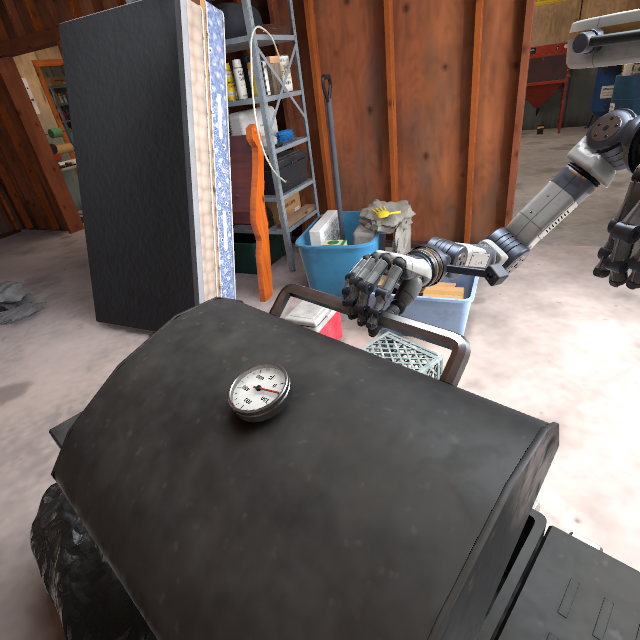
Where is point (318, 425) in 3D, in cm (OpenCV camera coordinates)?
(-0.2, 10.8, 43.0)

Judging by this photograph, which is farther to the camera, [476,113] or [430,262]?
[476,113]

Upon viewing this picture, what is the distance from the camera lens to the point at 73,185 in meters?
6.786

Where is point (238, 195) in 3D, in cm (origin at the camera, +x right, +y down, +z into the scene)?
(-59.8, -91.4, 307.1)

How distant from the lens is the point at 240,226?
368.6cm

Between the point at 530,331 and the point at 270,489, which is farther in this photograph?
the point at 530,331

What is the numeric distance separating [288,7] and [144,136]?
1.579 meters

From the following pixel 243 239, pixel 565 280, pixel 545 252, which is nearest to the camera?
pixel 565 280

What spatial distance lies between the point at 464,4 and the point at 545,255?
72.69 inches

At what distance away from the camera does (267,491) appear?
1.308ft

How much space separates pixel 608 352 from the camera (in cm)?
217.6

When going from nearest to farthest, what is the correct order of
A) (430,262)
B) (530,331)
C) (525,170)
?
1. (430,262)
2. (530,331)
3. (525,170)

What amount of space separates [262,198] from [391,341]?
1.526 meters

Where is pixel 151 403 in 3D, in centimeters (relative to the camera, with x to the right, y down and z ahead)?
(-21.8, 10.8, 54.1)

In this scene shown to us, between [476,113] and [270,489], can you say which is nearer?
[270,489]

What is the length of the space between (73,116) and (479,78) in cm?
279.8

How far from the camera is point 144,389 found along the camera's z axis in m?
0.563

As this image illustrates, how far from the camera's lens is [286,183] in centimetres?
340.4

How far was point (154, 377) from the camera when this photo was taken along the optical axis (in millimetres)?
571

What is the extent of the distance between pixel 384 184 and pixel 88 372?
2.707 metres

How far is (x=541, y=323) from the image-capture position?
247.7cm

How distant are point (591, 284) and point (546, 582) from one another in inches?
110.48

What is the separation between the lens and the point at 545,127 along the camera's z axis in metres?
7.978
